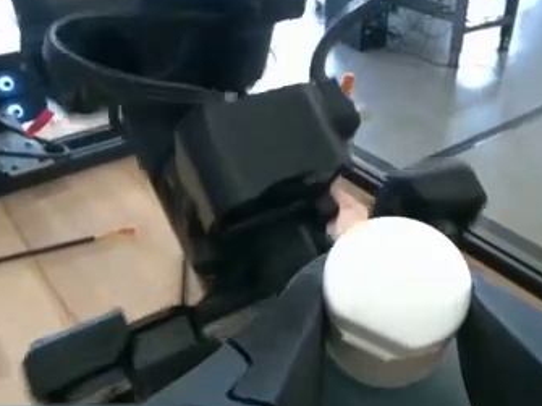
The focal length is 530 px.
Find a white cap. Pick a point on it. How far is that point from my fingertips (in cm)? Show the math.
Where the fingertips would meet: pixel (402, 300), depth: about 10.9 cm
White cap: pixel (395, 277), depth: about 9.2 cm
Forward = object depth - fingertip depth = 9.2 - 10.9 = -1.7 cm
Right of the fingertips: about -0.3 cm
Down from the fingertips: about -0.7 cm
Total distance = sqrt(forward^2 + right^2 + down^2) = sqrt((-1.7)^2 + (-0.3)^2 + (-0.7)^2) = 1.9 cm
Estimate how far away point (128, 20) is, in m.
0.214
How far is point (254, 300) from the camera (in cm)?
20.4
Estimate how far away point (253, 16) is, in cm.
19.8
